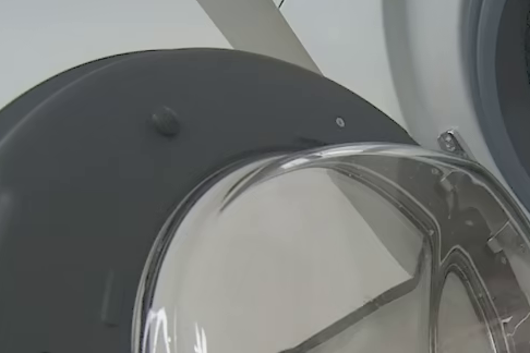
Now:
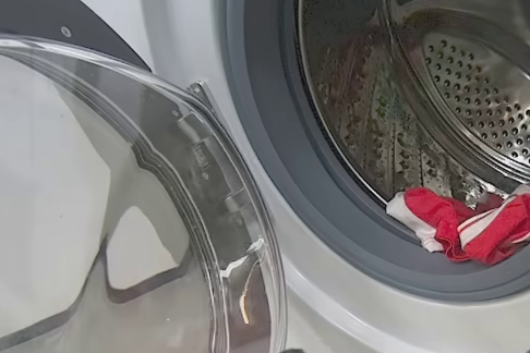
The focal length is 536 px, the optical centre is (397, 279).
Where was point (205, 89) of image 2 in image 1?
[457, 137]
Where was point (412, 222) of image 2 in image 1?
out of view
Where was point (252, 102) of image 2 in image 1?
[502, 135]
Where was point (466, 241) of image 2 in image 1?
out of view
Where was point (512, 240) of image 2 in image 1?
out of view
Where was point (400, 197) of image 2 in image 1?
out of view
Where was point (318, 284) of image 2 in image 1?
out of view
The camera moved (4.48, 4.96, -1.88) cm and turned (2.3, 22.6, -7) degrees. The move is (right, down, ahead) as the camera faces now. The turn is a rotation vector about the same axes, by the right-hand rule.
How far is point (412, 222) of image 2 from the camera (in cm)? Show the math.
In image 1: out of view, so can't triangulate
Depth ≈ 46.7 cm
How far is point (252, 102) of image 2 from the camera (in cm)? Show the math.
In image 1: (502, 135)
Lens distortion: small
With the camera's turn undone = (502, 135) rotated by (-2.3, -22.6, 7) degrees = (304, 159)
Disparity in y = 159 − 102 = 57 px
Pixels from centre = 159 − 279 = -120 px
Depth = (focal length × move down − pixels from centre × move ahead) ÷ disparity = (536 × 4.96 − (-120) × (-1.88)) ÷ 57 = (2658.56 − 225.6) ÷ 57 = 2432.96 ÷ 57 = 42.7 cm
